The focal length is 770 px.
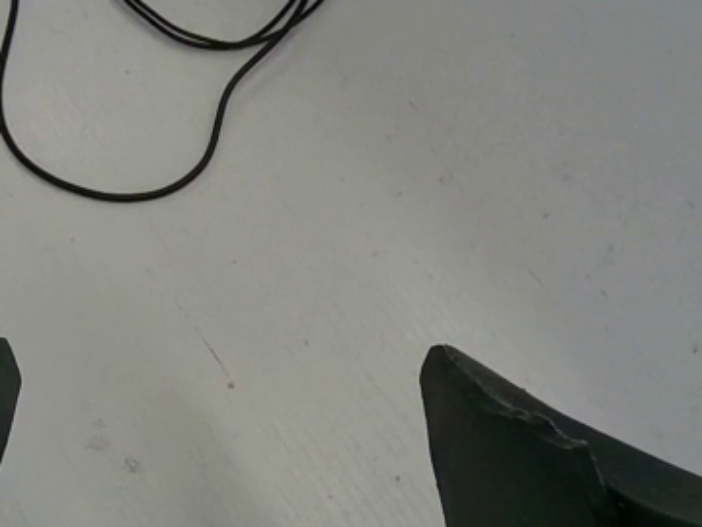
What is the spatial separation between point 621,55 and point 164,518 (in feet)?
0.990

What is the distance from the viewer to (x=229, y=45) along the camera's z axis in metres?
0.354

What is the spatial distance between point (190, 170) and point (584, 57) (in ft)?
0.655

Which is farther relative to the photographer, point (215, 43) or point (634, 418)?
point (215, 43)

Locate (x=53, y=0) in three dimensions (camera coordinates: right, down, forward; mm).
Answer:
(-142, -125, 350)

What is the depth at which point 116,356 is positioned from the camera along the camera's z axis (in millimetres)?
291

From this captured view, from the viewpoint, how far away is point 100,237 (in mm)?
309

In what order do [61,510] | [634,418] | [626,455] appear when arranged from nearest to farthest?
1. [626,455]
2. [61,510]
3. [634,418]

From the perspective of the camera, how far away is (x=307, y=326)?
0.310m

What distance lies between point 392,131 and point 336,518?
0.171 meters

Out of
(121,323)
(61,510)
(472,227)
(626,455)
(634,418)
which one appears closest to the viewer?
(626,455)

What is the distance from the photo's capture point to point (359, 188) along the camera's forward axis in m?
0.339

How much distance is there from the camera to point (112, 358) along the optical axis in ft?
0.953

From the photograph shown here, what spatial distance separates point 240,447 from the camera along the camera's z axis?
28.6 centimetres

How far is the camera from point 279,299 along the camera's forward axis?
0.312 metres

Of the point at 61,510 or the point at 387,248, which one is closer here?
the point at 61,510

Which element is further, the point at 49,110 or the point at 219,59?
the point at 219,59

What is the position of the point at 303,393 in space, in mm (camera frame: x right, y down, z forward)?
(-19, 51, 299)

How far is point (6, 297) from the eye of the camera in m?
0.292

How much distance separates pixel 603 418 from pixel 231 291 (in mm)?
157

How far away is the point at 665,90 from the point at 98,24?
0.272m

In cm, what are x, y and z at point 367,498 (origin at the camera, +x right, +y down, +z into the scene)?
(0.6, 8.8, 28.8)

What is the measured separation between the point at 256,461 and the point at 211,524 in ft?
0.092
